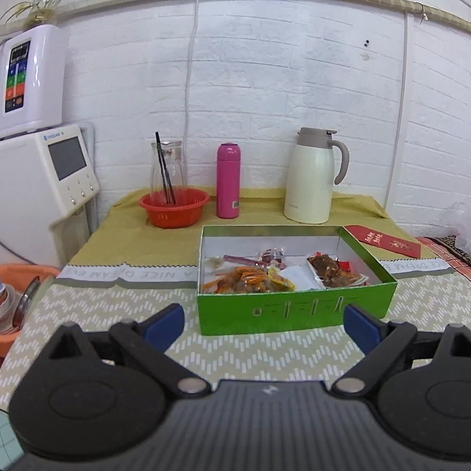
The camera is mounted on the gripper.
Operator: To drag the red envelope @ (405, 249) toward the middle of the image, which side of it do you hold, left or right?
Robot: left
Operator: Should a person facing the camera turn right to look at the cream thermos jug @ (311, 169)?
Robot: no
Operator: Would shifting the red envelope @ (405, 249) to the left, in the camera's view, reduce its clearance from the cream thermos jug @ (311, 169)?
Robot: yes
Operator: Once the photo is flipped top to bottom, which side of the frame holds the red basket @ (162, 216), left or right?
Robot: left
